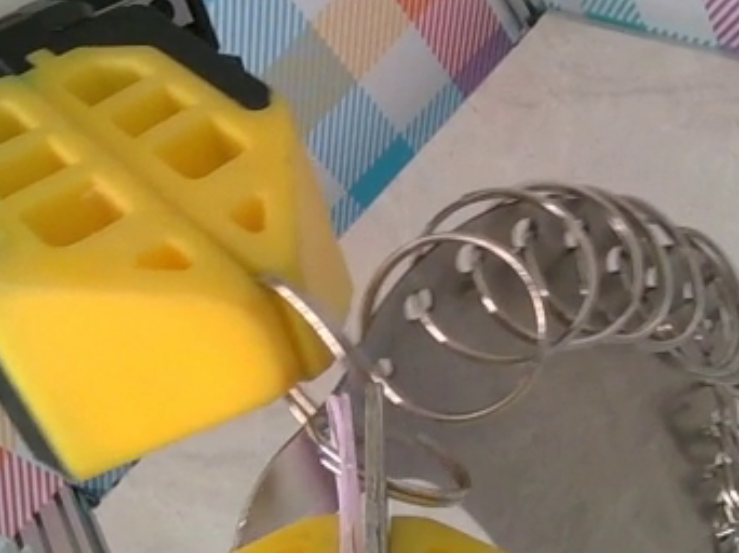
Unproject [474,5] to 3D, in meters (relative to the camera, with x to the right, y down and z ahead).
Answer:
(0.116, -0.301, 0.934)

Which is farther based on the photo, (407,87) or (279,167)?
(407,87)

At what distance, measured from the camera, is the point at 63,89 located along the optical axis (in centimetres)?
12.3

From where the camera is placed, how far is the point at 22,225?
0.100 meters

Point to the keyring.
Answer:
[625,303]

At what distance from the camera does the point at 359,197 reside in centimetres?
95.7

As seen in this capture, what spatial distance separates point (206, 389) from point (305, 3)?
0.781m

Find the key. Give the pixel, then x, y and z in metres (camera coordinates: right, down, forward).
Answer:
[357,508], at (-0.001, 0.020, 0.075)

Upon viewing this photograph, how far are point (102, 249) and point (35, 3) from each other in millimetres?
74

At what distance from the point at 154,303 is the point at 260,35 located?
0.764m

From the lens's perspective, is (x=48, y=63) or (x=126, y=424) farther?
(x=48, y=63)

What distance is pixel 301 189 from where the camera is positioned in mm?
108

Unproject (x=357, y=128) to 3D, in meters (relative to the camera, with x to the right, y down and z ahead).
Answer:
(-0.013, -0.161, 0.919)

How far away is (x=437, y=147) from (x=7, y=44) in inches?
30.00

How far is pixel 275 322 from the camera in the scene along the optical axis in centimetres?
9.4

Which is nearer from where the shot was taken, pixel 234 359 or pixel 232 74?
pixel 234 359

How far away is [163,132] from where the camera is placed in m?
0.115

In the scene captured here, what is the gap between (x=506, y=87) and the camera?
0.874m

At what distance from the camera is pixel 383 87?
0.915 metres
